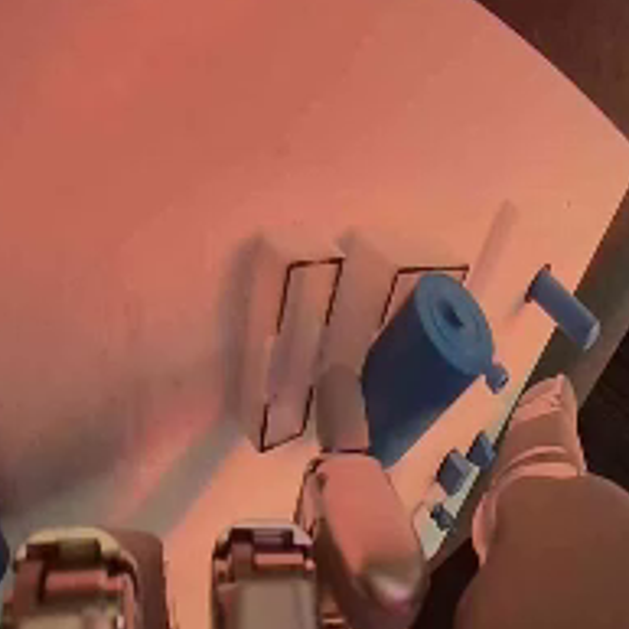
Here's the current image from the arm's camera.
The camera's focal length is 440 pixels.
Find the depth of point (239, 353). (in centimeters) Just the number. 13.2
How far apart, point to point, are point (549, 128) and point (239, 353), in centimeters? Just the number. 14.5
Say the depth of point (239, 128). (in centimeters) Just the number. 10.2
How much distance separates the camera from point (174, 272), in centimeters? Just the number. 10.8
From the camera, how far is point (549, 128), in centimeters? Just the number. 17.1
